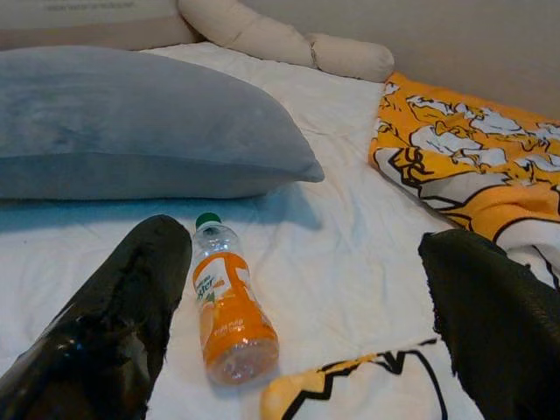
depth of pixel (527, 276)
[mm] No need to be exact.
=> 71 millimetres from the camera.
Say the depth of the small plastic bottle near (224, 307). [mm] No need to be exact.
=> 276 millimetres, roughly.
What's the depth of pixel (272, 164) in this frame, in mm? No need to be exact.
=> Its depth is about 391 millimetres.
How far is pixel (427, 381) from me, looking through this camera, in mm? No need to be exact.
=> The depth is 274 millimetres.
I'd like the distance from the camera to pixel (473, 290). [mm] No need to be exact.
=> Looks like 78 millimetres.
Need depth of pixel (231, 185) from the camera. [mm] No need to be exact.
=> The camera is 415 millimetres from pixel (231, 185).
